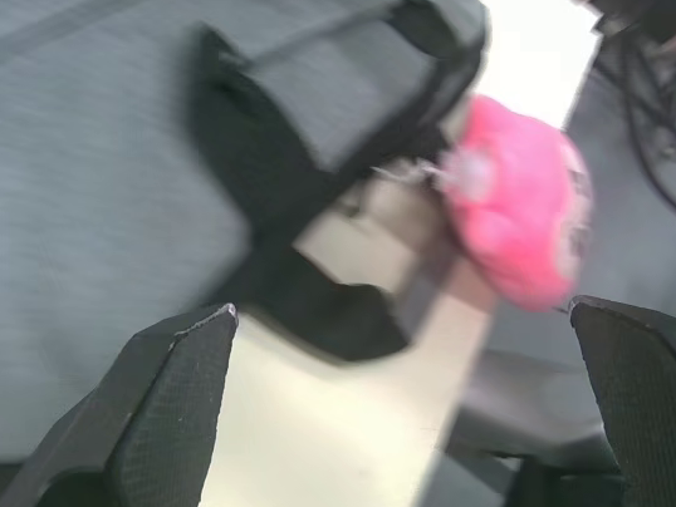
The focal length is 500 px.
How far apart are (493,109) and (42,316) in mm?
202

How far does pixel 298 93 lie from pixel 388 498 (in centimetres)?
15.4

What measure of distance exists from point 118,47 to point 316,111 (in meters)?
0.068

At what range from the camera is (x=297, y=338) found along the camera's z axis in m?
0.194

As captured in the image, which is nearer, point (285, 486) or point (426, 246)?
point (285, 486)

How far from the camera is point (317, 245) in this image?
224 millimetres

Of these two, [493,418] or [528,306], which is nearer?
[528,306]

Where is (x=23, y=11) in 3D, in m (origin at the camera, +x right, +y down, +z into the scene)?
(-0.095, -0.073, 0.155)

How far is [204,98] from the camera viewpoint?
0.533 ft

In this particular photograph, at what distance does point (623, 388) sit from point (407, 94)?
0.178 m

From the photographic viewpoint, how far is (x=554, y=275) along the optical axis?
0.715 ft

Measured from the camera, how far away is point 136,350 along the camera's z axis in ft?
0.234

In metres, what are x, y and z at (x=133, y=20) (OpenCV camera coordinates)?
(-0.068, -0.078, 0.170)

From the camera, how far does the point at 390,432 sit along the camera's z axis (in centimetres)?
19.0

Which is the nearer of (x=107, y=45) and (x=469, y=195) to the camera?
(x=107, y=45)

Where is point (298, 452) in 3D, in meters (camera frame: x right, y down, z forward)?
(-0.014, 0.070, 0.171)

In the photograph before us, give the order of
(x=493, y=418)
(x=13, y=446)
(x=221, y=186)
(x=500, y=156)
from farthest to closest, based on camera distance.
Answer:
(x=493, y=418), (x=500, y=156), (x=221, y=186), (x=13, y=446)

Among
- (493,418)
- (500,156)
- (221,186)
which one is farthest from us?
(493,418)

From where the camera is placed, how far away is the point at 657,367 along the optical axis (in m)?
0.069

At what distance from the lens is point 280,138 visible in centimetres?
16.8

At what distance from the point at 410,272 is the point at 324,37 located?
0.370 ft

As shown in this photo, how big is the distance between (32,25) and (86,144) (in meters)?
0.046

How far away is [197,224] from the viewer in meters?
0.146
